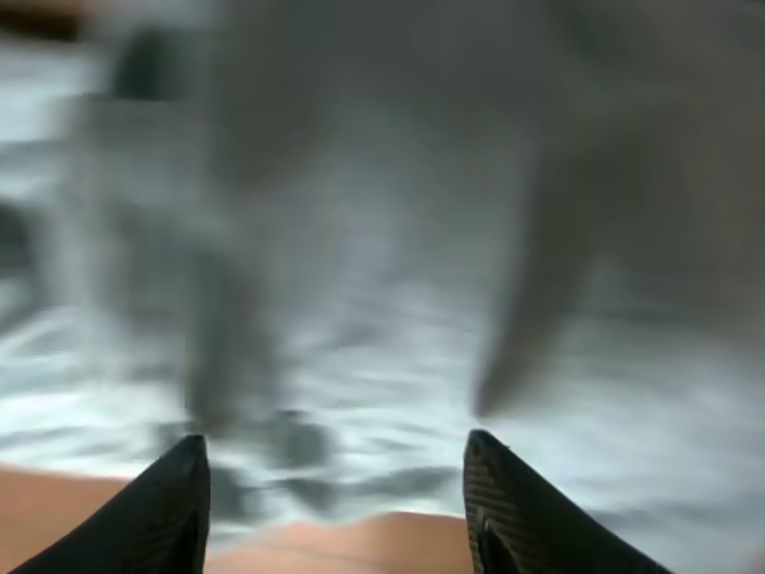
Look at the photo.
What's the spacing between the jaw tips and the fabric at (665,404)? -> ~3.9 inches.
